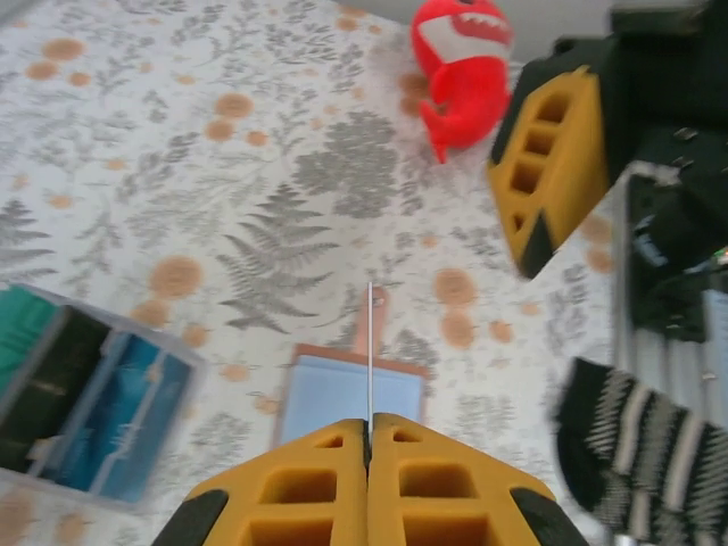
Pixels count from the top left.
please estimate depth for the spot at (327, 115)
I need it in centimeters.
49.4 cm.

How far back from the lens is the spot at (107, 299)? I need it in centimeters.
Depth: 34.9 cm.

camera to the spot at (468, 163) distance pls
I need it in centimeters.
The spot at (468, 163) sits about 48.5 cm away.

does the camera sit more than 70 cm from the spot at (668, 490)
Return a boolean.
False

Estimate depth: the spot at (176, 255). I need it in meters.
Estimated at 0.378 m.

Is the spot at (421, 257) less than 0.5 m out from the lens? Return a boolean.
True

